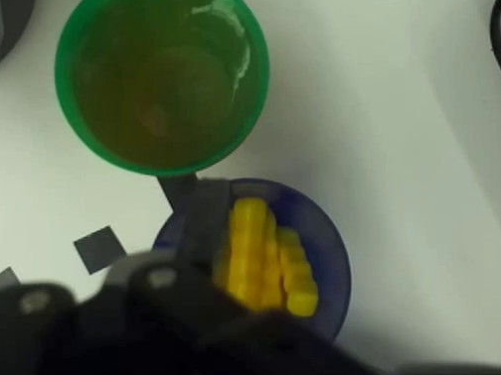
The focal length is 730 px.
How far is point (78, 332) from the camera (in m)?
0.109
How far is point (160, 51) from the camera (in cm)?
34.4
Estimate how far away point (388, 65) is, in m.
0.360
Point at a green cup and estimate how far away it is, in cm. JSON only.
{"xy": [160, 51], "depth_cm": 34.4}
